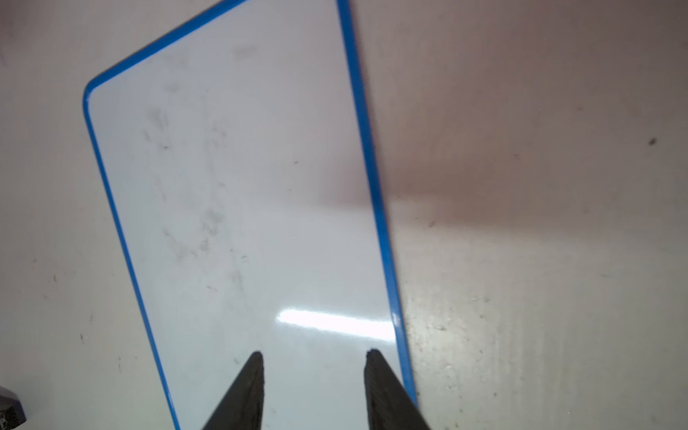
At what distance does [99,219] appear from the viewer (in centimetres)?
21.3

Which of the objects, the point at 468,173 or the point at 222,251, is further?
the point at 222,251

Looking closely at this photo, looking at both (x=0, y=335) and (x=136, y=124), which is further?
(x=0, y=335)

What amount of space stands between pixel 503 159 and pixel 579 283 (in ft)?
0.207

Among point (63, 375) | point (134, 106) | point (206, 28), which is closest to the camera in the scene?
point (206, 28)

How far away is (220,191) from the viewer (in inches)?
6.93

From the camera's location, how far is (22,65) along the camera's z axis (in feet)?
0.676

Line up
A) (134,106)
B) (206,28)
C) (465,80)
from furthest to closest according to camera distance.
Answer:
(134,106) → (206,28) → (465,80)

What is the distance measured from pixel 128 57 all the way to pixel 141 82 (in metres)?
0.019

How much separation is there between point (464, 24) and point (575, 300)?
0.129 metres

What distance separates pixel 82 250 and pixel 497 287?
331 millimetres

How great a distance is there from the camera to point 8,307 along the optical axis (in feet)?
0.932

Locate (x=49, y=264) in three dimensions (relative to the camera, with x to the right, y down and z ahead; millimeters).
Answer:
(-302, 47, 245)

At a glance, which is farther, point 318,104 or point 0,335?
point 0,335

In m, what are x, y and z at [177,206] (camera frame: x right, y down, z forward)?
(-0.125, -0.006, 0.188)

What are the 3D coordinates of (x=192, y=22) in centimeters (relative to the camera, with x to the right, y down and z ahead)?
(-9.6, -11.3, 15.9)

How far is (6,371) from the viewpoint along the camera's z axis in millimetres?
317

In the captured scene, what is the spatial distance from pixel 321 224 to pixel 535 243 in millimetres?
107

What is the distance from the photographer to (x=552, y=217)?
0.434ft

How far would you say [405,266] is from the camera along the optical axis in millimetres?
153

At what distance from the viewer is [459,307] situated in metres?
0.150

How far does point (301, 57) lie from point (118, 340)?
0.287 meters

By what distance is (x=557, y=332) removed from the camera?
141mm
